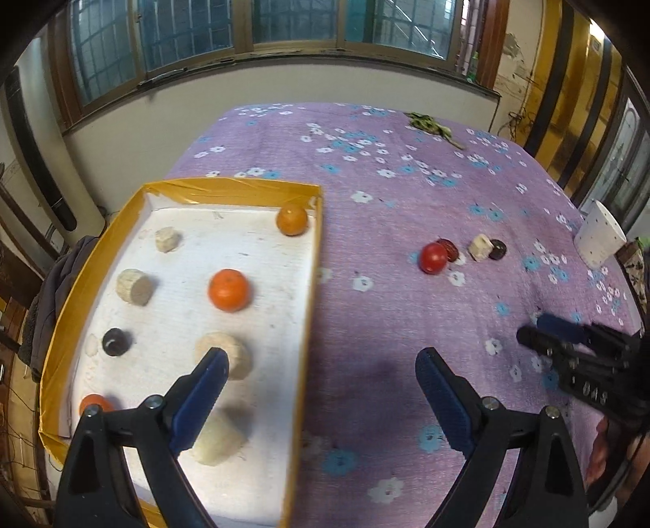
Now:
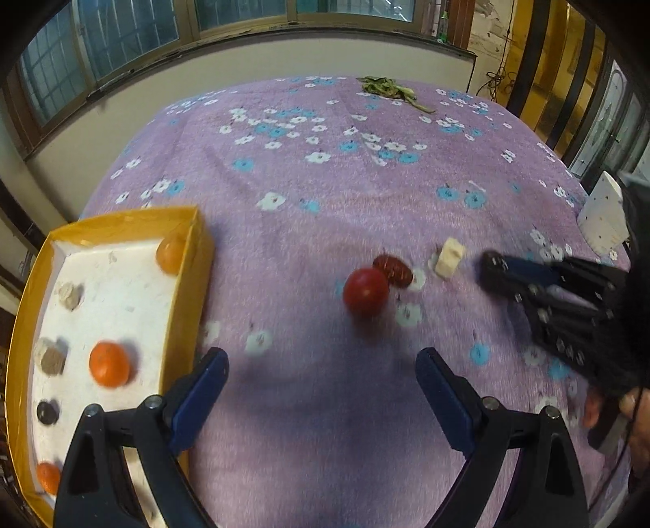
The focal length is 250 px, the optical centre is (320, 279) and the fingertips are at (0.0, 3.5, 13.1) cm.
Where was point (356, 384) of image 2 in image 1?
[429, 315]
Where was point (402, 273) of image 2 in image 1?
[453, 251]
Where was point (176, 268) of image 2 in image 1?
[298, 228]
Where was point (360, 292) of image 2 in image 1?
[431, 256]
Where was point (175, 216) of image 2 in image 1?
[296, 190]
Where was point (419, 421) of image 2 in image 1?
[468, 345]
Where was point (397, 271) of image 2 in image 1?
[450, 249]
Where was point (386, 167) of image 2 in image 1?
[435, 187]
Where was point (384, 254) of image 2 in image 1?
[441, 238]
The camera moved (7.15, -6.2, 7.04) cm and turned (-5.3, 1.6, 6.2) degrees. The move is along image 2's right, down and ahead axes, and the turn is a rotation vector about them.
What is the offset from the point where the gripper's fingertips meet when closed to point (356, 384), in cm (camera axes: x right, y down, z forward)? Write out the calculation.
Match in image 1: (429, 315)
Lens distortion: small
Without the rotation = (429, 315) rotated by (5.3, -1.6, -6.2) degrees = (422, 280)
Parallax in y = 280 − 384 = -104 px
Pixels from centre = 280 − 279 = 1 px
Depth = (focal length × move down − pixels from centre × move ahead) ÷ parallax = (250 × (-6.2) − 1 × 7.04) ÷ (-104) = (-1550 − 7.04) ÷ (-104) = -1557.04 ÷ (-104) = 15.0 cm
Right of the camera ≈ 2.3 cm
Down from the camera ≈ 6.8 cm
From the fingertips = (right, down, depth) − fingertips = (2.3, 6.8, 15.0) − (0.0, 3.5, 13.1) = (2.3, 3.3, 1.9) cm
Would the fingertips close on that exact spot? no
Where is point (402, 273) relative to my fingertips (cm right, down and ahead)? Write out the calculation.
Match in image 1: (453, 251)
Lens distortion: too large to triangulate
Estimated depth ≈ 16.2 cm
Right of the camera ≈ 5.5 cm
Down from the camera ≈ -0.5 cm
From the fingertips = (right, down, depth) − fingertips = (5.5, -0.5, 16.2) − (0.0, 3.5, 13.1) = (5.5, -4.0, 3.1) cm
Would the fingertips close on that exact spot? no
